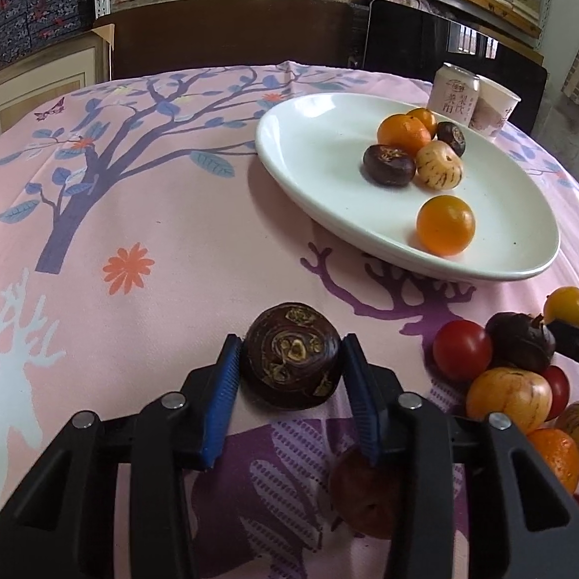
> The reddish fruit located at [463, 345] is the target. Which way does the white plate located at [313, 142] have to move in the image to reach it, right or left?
right
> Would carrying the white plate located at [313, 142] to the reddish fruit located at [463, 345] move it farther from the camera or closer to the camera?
closer
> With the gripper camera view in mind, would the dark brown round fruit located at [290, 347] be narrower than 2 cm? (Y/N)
N
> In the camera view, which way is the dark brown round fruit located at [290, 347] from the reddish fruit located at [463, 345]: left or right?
left
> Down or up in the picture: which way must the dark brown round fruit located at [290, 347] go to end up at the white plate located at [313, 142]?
up
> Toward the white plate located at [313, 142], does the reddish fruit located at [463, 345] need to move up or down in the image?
up
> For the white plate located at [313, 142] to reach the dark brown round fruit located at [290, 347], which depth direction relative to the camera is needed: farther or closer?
closer
